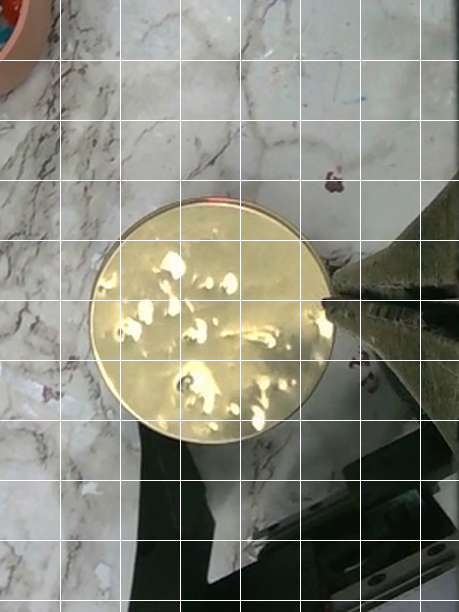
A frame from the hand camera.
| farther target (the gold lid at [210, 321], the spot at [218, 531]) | spot at [218, 531] |
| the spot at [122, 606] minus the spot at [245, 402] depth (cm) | 8.6 |
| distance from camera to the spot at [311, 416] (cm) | 29.4 |
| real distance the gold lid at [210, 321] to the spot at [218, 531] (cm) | 13.1 |
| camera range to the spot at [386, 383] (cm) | 29.2 |
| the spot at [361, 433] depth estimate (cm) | 29.6 |
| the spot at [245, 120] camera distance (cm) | 27.1 |
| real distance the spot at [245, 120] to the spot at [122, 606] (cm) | 22.6 |
